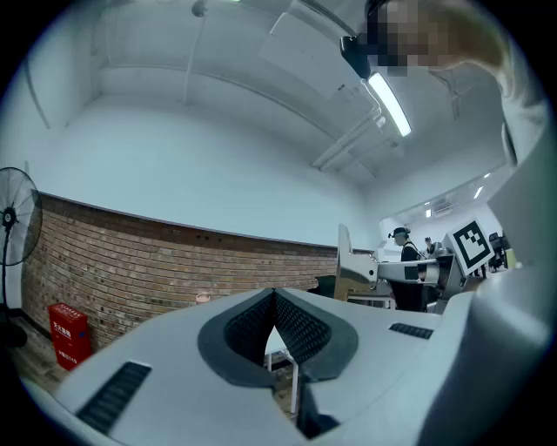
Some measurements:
Question: Tell me which of pixel (242, 266) and pixel (332, 203) sits nearer to the lens.
A) pixel (332, 203)
B) pixel (242, 266)
Answer: B

Question: Need the closer of pixel (339, 110) and pixel (174, 134) to the camera.
A) pixel (339, 110)
B) pixel (174, 134)
Answer: B

Question: Give me the range from the camera to pixel (211, 138).
A) 0.32 m
B) 0.51 m
C) 1.32 m
D) 0.82 m
Answer: C

Question: Give me the depth of pixel (170, 137).
A) 1.05 m
B) 1.72 m
C) 2.80 m
Answer: A

